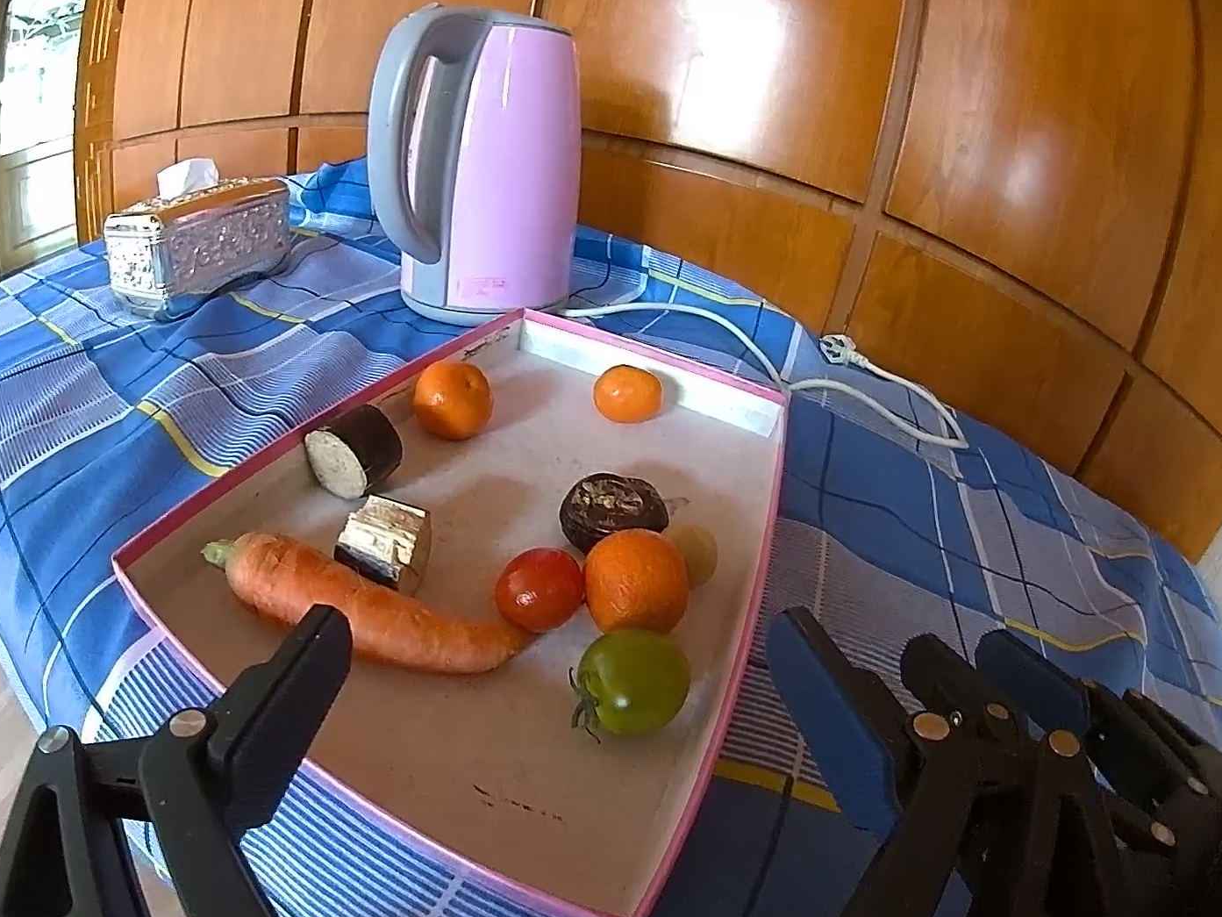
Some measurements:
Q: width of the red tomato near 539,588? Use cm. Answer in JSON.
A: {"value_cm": 3.1}
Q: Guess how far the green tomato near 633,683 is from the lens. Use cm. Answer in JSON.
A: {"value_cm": 14.0}
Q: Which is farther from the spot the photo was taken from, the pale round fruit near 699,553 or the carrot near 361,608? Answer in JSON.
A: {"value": "pale round fruit"}
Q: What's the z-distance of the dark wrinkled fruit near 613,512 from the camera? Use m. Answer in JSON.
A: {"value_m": 0.209}
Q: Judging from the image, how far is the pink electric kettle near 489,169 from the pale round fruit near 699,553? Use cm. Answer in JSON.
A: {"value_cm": 29.3}
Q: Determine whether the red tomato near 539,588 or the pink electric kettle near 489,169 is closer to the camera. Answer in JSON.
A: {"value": "red tomato"}
